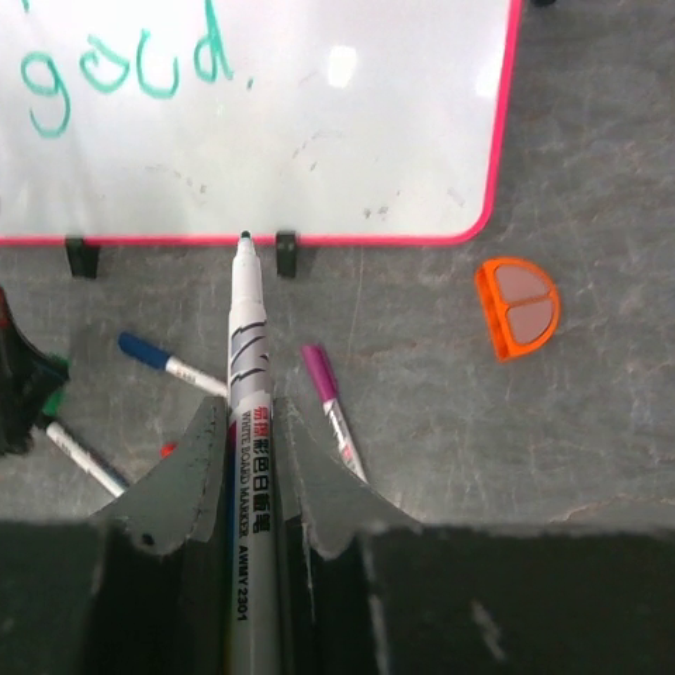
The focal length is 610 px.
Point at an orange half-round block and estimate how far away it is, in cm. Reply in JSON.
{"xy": [518, 291], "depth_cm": 38.1}
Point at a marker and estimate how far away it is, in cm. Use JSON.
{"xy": [314, 352], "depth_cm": 41.8}
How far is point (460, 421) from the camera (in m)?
0.40
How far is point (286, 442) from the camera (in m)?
0.11
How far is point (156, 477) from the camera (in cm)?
9.5
